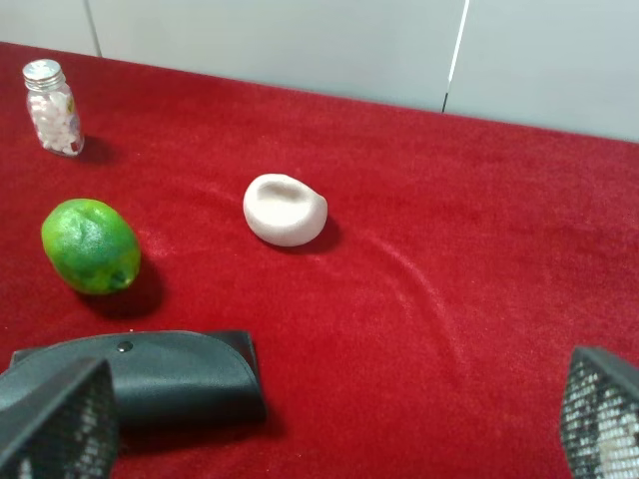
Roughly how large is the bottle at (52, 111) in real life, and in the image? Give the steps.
Real size ≈ 8.9 cm
Edges: (39, 59), (64, 155)
Size in pixels = √((64 − 39)² + (155 − 59)²) = 99 px
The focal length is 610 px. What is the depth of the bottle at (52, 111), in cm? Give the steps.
Depth = focal length × real size ÷ size in pixels = 610 × 8.9 ÷ 99 = 54.8 cm
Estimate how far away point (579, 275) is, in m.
0.508
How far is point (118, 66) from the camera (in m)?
0.695
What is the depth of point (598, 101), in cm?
64.7
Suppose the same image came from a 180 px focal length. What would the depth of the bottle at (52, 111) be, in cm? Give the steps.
Depth = focal length × real size ÷ size in pixels = 180 × 8.9 ÷ 99 = 16.2 cm
